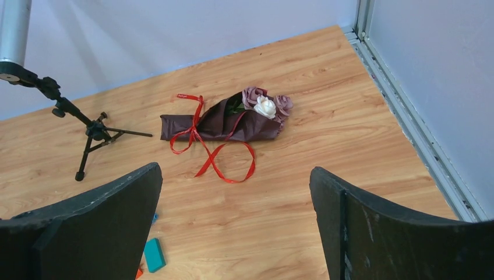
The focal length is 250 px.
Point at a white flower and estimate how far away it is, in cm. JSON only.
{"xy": [264, 107], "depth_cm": 46.3}
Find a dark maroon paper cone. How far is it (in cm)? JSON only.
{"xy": [256, 128], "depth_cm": 47.3}
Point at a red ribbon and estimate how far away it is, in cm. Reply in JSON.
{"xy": [194, 137], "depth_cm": 52.3}
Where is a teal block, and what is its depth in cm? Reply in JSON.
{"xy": [153, 253], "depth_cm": 42.2}
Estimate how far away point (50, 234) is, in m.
0.065
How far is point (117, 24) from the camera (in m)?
0.593
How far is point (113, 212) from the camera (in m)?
0.096
